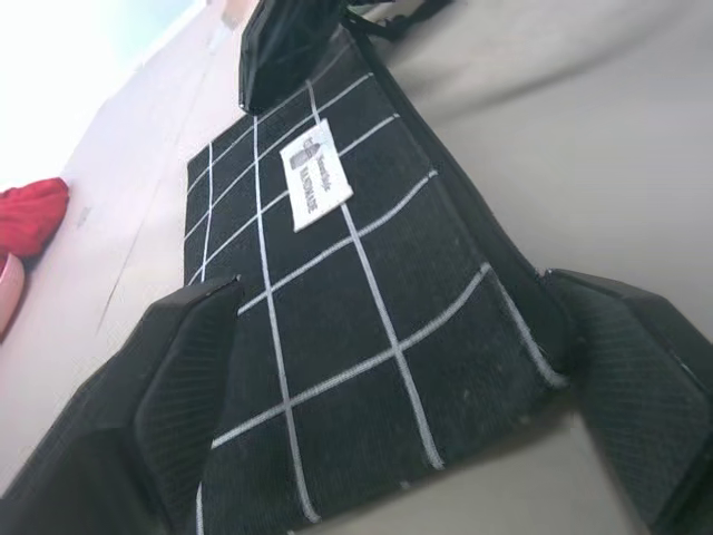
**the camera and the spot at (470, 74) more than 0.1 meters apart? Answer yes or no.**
Yes

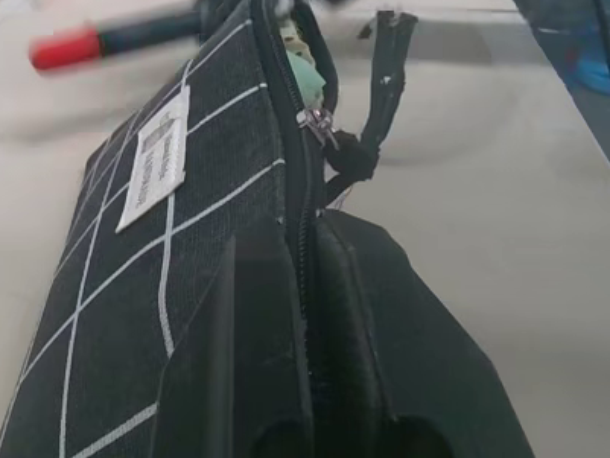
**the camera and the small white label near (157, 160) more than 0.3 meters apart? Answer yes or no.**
No

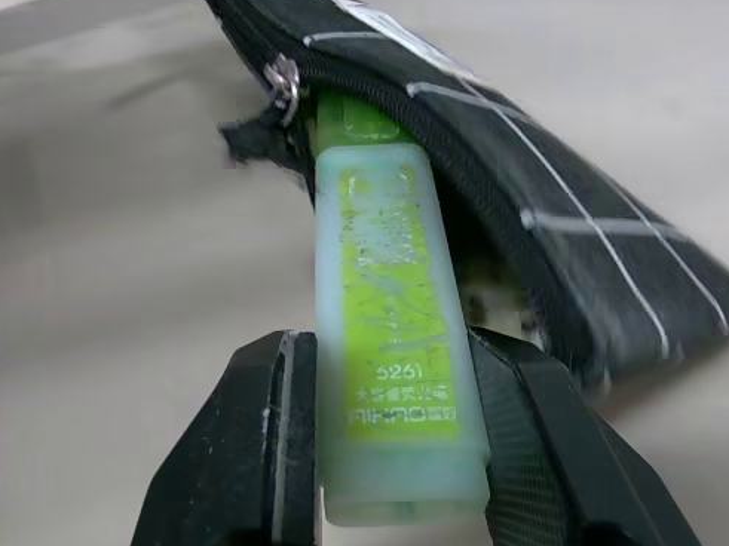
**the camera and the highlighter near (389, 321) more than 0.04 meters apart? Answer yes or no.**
Yes

